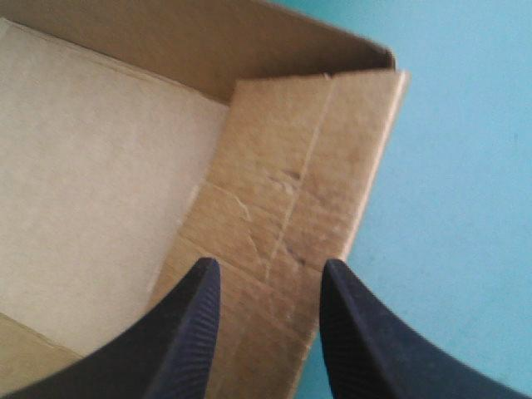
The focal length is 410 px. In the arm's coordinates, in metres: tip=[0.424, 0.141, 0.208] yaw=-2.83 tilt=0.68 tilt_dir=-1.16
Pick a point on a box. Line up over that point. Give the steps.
Box: at (176, 132)
Going straight down, the gripper lands at: (282, 301)
Gap right in the picture ~ -0.070 m
Gap up in the picture ~ 0.106 m
Picture right, in the arm's axes = (cos(yaw), sin(yaw)) = (cos(-2.83), sin(-2.83)) = (-0.952, -0.307)
Picture up, in the arm's axes = (-sin(yaw), cos(yaw)) = (0.307, -0.952)
Move = gap right * picture right + gap up * picture up = -0.070 * (-0.952, -0.307) + 0.106 * (0.307, -0.952) = (0.099, -0.079) m
Target = tip + move = (0.424, 0.141) + (0.099, -0.079) = (0.523, 0.062) m
Length of the move = sqrt(0.099**2 + (-0.079)**2) = 0.127 m
Lined up already (within 0.02 m)? 0.127 >= 0.02, so no
